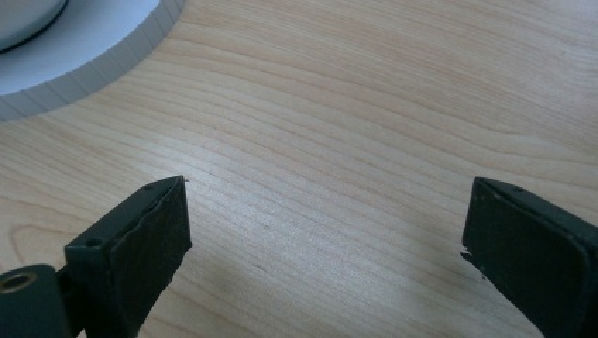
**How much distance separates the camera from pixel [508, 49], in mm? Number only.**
149

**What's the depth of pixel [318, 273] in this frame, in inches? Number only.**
4.3

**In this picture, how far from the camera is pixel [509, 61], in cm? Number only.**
14.6

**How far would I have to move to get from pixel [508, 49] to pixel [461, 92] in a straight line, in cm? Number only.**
3.8

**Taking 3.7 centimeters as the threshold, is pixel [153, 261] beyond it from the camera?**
Yes.

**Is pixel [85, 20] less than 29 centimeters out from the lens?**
Yes.

